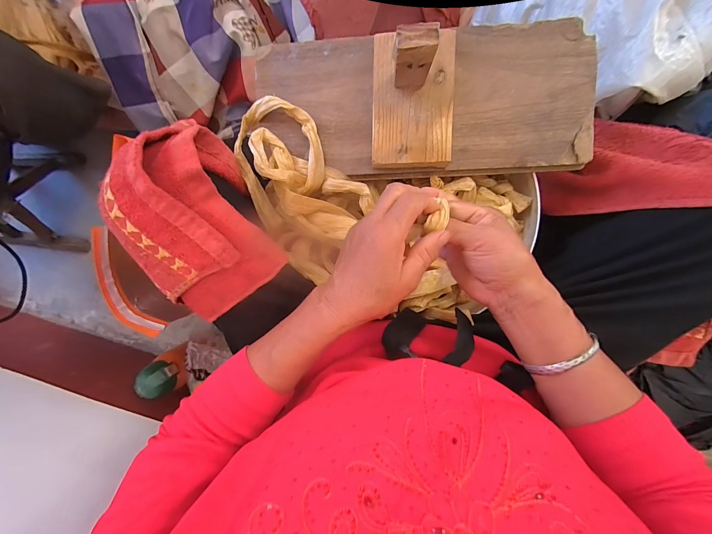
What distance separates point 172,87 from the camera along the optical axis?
22.26 inches

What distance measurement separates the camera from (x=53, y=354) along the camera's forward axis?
0.69m

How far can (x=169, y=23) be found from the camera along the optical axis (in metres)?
0.52

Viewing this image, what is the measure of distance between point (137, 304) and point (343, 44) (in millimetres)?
490

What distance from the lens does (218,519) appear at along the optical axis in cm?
17.5

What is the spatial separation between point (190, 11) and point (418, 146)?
1.566 feet

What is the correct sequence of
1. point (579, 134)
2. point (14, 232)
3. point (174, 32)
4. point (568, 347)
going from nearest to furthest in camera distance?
point (568, 347) < point (579, 134) < point (174, 32) < point (14, 232)

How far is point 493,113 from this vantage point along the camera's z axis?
35.6cm

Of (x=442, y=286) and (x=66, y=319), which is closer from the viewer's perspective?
(x=442, y=286)

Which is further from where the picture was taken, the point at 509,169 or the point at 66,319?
the point at 66,319

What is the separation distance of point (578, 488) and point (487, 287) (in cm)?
14.8

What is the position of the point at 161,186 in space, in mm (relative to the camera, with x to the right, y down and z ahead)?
(-172, -72, 273)

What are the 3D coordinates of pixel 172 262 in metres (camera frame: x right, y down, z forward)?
(-0.178, -0.004, 0.299)

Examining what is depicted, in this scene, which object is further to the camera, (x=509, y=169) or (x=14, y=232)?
(x=14, y=232)

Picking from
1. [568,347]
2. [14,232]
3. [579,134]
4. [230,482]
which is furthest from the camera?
[14,232]

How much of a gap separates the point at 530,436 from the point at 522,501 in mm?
51

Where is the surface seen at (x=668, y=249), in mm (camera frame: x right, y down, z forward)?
(314, -18, 312)

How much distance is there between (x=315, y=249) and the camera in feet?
1.31

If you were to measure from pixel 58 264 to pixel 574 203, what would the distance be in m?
1.08

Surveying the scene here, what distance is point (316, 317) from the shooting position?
0.860 feet

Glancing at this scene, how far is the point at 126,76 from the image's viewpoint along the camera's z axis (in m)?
0.56

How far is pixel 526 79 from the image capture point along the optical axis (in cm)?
35.0

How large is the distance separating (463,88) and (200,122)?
50.8 cm
